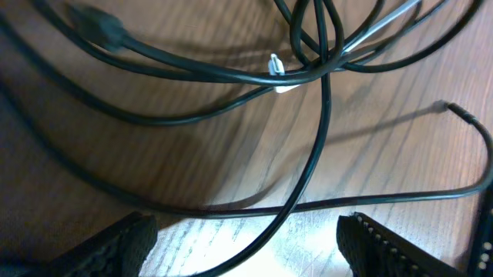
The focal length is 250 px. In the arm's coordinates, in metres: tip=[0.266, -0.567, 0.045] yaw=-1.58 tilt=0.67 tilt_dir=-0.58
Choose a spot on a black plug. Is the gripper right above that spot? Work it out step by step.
Black plug: pixel (98, 26)
Going straight down, the gripper lands at: (213, 206)
Error right in the image ≈ -0.060 m
Error up in the image ≈ 0.088 m
Image right, in the arm's axes = (cos(yaw), sin(yaw)) = (cos(-1.58), sin(-1.58)) = (-0.009, -1.000)
Image up, in the arm's axes = (-sin(yaw), cos(yaw)) = (1.000, -0.009)
Move = error right × image right + error up × image up = -0.060 × (-0.009, -1.000) + 0.088 × (1.000, -0.009) = (0.089, 0.059) m
New position = tip + move = (0.266, -0.567) + (0.089, 0.059) = (0.355, -0.508) m
Distance to move = √(0.089² + 0.059²) = 0.107 m
Lined up (within 0.02 m)? 0.107 ≥ 0.02, so no
